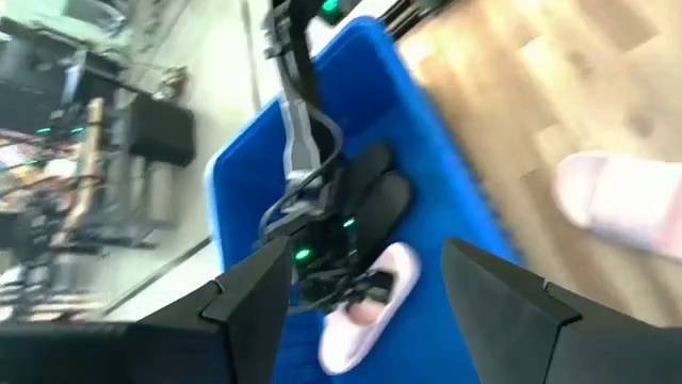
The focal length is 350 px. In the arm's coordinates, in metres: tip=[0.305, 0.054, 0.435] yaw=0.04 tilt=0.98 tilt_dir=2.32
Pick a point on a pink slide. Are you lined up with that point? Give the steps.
Pink slide: at (616, 190)
Going straight down, the gripper lands at: (610, 295)
Error right in the picture ≈ 0.035 m
Error up in the picture ≈ 0.111 m
Picture right, in the arm's axes = (cos(yaw), sin(yaw)) = (cos(0.04), sin(0.04)) = (0.999, 0.040)
Picture up, in the arm's axes = (-sin(yaw), cos(yaw)) = (-0.040, 0.999)
Move = error right * picture right + error up * picture up = 0.035 * (0.999, 0.040) + 0.111 * (-0.040, 0.999) = (0.031, 0.112) m
New position = tip + move = (0.305, 0.054) + (0.031, 0.112) = (0.336, 0.166) m
Distance to move = sqrt(0.031^2 + 0.112^2) = 0.116 m
Lined up (within 0.02 m)? 0.116 >= 0.02, so no
